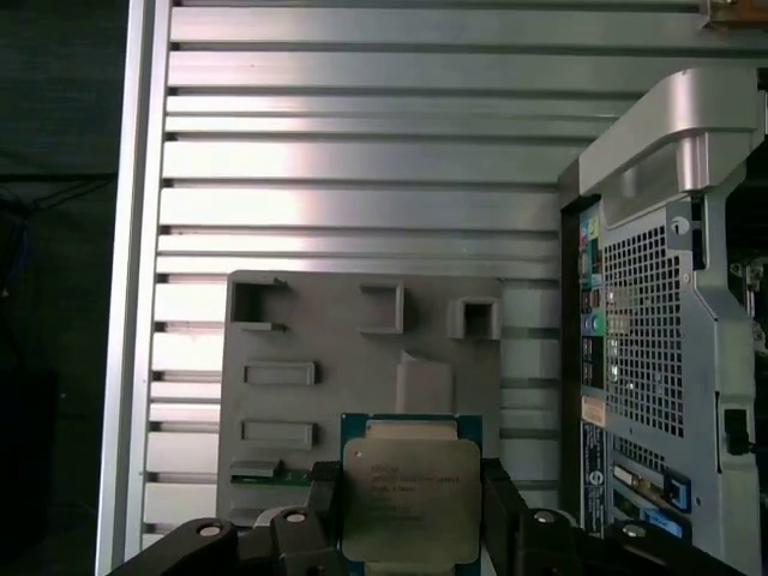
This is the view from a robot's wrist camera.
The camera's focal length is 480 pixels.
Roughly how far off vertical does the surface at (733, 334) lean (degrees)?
88°

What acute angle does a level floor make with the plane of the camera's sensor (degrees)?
6°

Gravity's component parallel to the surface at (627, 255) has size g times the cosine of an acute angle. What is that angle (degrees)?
2°

